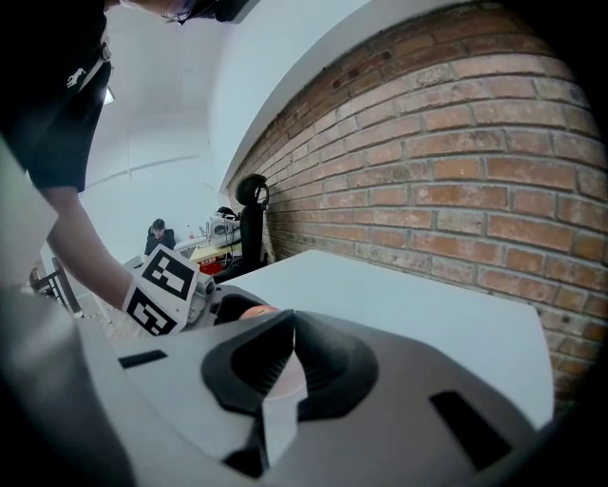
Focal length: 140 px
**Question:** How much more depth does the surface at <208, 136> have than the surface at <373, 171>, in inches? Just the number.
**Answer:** 56.2

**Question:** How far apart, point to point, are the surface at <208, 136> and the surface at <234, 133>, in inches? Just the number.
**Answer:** 69.2

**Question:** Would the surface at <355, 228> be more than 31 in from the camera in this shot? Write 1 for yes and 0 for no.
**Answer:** 0

